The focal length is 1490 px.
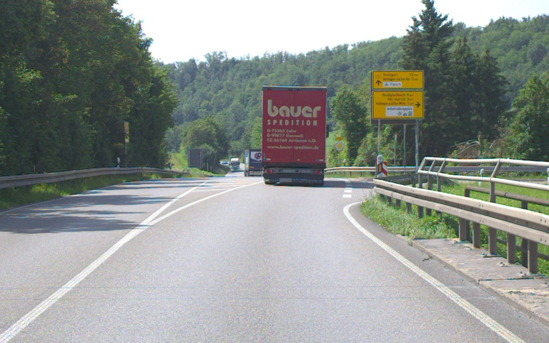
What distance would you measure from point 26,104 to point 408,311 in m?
41.8

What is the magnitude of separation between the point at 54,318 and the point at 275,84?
4542 centimetres

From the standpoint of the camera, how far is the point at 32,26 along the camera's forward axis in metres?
44.4

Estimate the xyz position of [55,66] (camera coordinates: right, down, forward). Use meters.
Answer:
(-8.75, -4.17, 59.41)

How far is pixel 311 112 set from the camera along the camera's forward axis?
58280 mm

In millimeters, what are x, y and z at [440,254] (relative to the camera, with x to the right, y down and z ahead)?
(2265, 1128, 20302)

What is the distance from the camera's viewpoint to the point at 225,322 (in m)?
12.8

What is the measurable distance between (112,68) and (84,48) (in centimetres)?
940

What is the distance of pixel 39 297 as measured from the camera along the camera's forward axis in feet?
49.0

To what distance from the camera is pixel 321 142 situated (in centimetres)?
5828

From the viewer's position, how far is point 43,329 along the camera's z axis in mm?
12310

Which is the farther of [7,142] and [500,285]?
[7,142]

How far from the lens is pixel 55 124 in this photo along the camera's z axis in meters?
61.2

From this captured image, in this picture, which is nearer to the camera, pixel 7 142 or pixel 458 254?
pixel 458 254

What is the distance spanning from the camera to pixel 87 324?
12620 mm

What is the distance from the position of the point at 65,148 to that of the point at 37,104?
19.5ft

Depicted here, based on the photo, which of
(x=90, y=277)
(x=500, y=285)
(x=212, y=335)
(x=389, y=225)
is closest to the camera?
(x=212, y=335)

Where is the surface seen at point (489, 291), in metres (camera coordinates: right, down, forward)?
(2.26, 1.25, 15.70)

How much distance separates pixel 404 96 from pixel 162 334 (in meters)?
67.4

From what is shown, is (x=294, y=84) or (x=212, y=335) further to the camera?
(x=294, y=84)

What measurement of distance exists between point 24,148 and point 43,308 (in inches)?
1601

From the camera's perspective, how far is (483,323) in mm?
13035

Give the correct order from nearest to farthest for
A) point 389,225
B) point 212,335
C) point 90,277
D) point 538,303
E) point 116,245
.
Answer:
point 212,335
point 538,303
point 90,277
point 116,245
point 389,225
